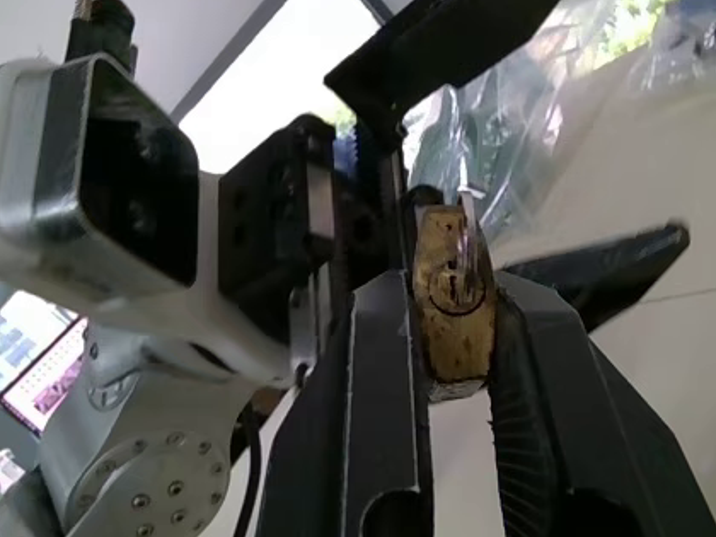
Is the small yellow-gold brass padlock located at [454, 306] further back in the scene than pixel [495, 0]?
No.

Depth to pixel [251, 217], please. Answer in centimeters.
Around 15.3 cm.

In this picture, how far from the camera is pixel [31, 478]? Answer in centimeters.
Around 21.7 cm.

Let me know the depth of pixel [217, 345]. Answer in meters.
Around 0.154 m.

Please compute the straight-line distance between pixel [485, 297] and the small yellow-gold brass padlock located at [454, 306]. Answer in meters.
Around 0.004 m.

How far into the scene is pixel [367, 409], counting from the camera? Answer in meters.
Around 0.066 m.

